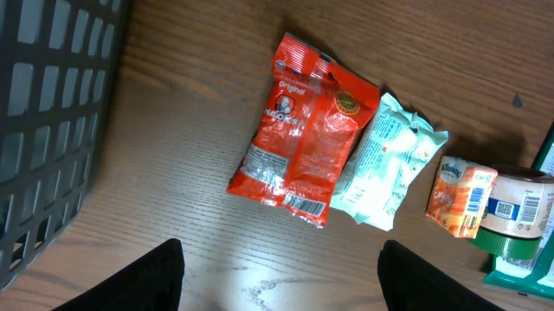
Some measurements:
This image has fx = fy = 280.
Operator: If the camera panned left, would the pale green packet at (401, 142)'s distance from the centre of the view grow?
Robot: yes
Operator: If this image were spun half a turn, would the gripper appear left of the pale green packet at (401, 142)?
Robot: no
